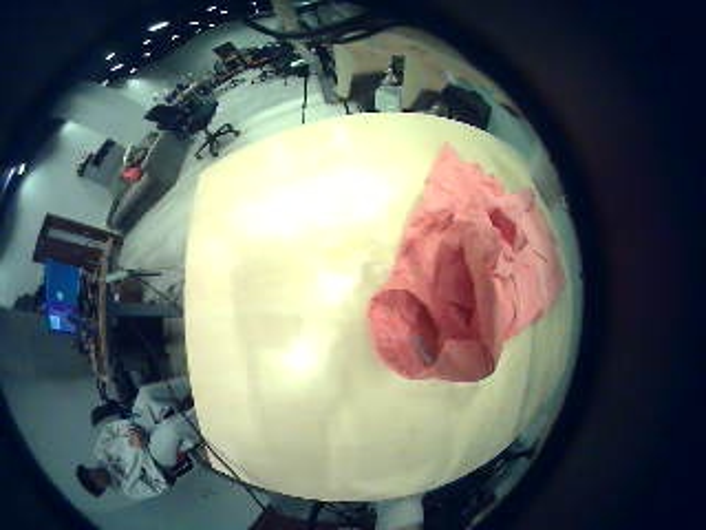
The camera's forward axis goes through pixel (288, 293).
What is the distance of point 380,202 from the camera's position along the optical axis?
19.2 centimetres

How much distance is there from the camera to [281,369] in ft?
0.715

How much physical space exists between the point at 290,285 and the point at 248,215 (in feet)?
0.500

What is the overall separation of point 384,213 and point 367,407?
0.842 ft

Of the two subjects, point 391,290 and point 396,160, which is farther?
point 396,160

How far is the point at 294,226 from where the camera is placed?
23.4cm

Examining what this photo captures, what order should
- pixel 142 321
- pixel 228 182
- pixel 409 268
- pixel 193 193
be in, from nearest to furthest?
pixel 409 268 < pixel 228 182 < pixel 142 321 < pixel 193 193

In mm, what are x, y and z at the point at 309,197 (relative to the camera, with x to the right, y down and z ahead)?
(33, -148, 230)

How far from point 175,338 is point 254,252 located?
163.3 cm

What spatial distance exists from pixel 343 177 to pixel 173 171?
2.903 m

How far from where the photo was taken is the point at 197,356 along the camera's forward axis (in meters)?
0.279

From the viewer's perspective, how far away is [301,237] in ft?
0.748

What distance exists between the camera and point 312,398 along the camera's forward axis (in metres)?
0.198

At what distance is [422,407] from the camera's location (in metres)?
0.146

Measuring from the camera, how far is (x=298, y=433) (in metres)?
0.197

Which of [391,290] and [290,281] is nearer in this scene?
[391,290]

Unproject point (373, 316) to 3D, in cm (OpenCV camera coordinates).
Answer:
(9.4, 2.5, 16.9)

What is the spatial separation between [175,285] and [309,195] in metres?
1.706

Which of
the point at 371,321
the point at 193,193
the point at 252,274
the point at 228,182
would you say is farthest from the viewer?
the point at 193,193

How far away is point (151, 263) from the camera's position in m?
1.785

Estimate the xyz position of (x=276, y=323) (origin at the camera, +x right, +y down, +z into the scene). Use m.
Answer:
(-0.016, 0.041, 0.227)

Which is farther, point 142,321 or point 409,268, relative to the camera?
point 142,321

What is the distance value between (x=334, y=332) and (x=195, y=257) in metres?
0.299
